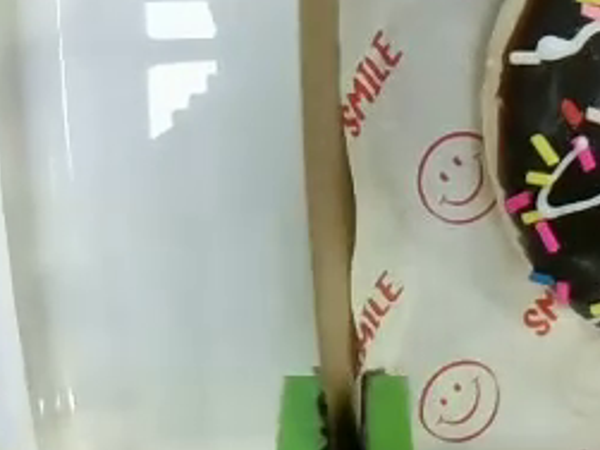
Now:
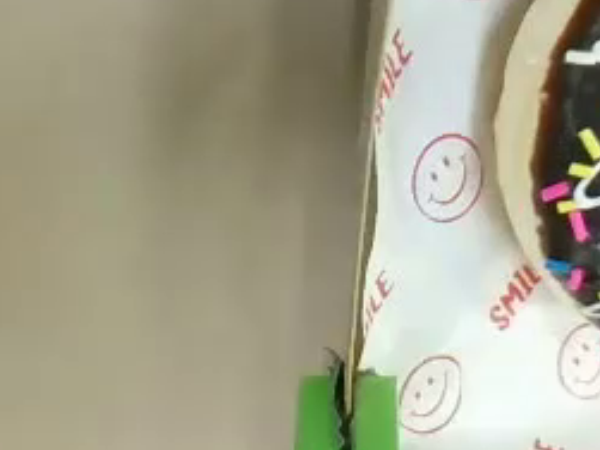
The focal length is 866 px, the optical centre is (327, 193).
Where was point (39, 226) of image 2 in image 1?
out of view
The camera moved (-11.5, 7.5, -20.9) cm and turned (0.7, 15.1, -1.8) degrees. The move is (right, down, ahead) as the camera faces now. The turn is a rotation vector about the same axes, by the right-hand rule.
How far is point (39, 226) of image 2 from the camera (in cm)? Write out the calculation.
In image 1: out of view, so can't triangulate
Depth: about 32.3 cm
